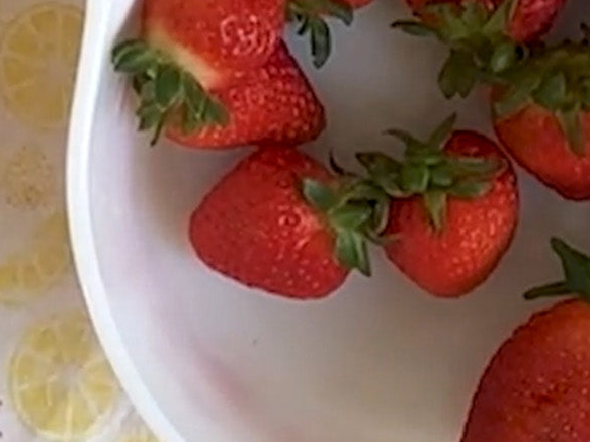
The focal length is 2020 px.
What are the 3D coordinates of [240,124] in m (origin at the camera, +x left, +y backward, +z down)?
(0.02, -0.65, -0.03)

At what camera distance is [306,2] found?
0.66m

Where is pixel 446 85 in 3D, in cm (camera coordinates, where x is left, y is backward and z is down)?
(-5, -67, -4)

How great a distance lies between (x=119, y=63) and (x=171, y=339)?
105mm

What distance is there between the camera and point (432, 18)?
26.0 inches

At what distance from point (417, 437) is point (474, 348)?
0.04 m

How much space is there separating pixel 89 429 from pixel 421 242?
0.15m

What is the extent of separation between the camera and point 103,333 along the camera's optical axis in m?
0.64

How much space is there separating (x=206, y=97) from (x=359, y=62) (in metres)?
0.08

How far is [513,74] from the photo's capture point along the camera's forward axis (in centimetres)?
66

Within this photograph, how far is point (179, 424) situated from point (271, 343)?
6 centimetres

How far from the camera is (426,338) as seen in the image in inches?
28.1

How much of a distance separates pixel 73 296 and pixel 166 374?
0.07 meters

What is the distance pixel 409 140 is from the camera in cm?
68

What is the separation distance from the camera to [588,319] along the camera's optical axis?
647 mm

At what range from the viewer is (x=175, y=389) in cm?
67

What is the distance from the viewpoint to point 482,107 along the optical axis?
2.29ft

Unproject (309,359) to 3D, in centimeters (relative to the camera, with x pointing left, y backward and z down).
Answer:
(0, -71, 5)
